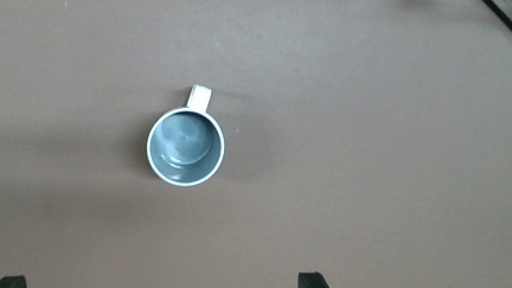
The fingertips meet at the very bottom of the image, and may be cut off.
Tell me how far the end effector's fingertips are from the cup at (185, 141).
16.0 in
